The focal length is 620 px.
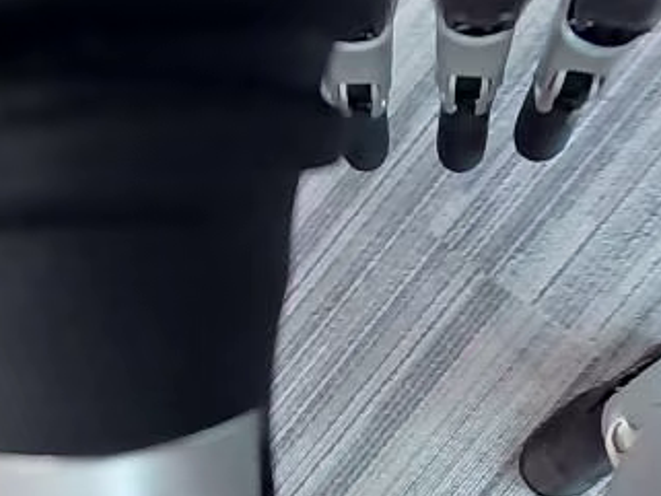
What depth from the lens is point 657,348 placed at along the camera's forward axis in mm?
497

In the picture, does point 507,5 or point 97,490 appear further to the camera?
point 507,5

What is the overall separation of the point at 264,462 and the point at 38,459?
18mm

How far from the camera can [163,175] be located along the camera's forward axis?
4.6 centimetres

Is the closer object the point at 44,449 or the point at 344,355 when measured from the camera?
the point at 44,449

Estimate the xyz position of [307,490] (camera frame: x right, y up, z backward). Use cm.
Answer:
(-2.2, -22.5, -55.8)

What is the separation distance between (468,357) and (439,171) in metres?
0.181

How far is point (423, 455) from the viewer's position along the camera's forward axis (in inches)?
21.04

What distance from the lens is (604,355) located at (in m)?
0.510

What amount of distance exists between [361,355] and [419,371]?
5.7 cm

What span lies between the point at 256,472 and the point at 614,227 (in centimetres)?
54.9

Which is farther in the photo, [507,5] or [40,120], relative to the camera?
[507,5]

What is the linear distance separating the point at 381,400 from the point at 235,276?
53.0 cm

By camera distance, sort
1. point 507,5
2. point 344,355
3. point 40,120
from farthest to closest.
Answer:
point 344,355 → point 507,5 → point 40,120

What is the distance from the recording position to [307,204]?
0.637 metres

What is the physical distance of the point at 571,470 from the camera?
0.466 meters

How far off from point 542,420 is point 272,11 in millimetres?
526

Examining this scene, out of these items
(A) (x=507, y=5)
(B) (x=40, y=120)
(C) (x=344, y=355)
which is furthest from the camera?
(C) (x=344, y=355)

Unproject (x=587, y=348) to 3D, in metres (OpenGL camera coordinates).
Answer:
(0.220, -0.086, -0.516)

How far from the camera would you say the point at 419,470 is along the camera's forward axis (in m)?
0.532

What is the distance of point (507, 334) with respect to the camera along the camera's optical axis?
21.25 inches

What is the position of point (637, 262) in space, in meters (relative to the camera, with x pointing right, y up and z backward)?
(0.264, -0.012, -0.522)

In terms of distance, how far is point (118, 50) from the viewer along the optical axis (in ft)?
0.141
